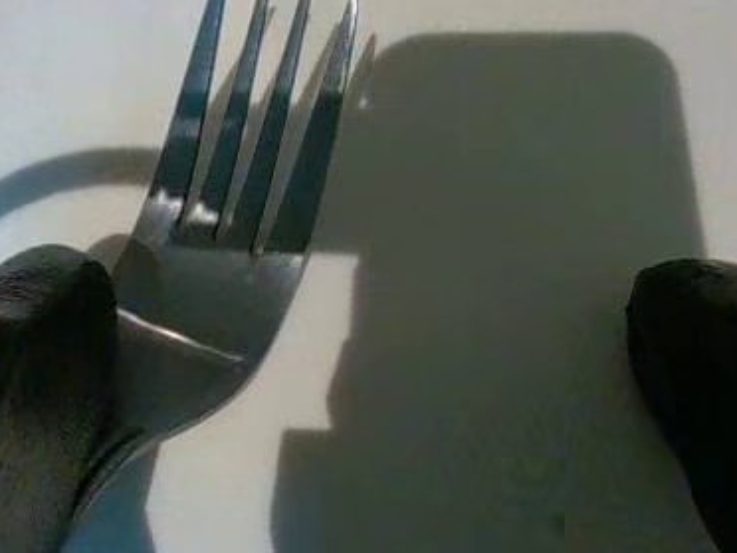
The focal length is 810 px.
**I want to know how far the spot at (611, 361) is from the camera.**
Its depth is about 10.9 centimeters.

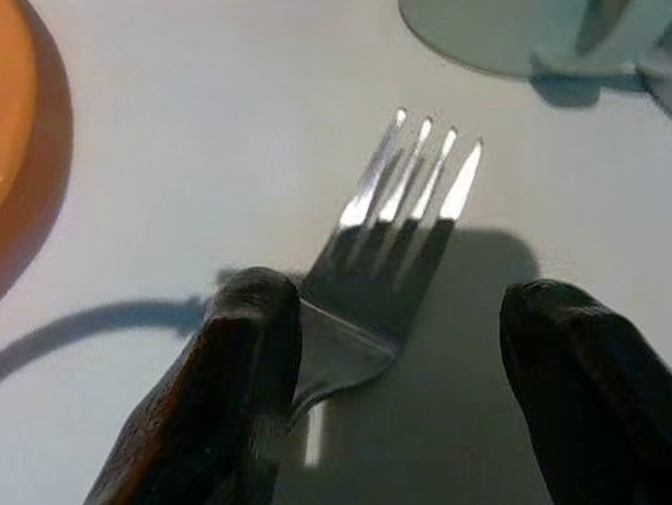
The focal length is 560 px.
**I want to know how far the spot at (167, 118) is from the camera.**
Its depth is about 15.7 centimeters.

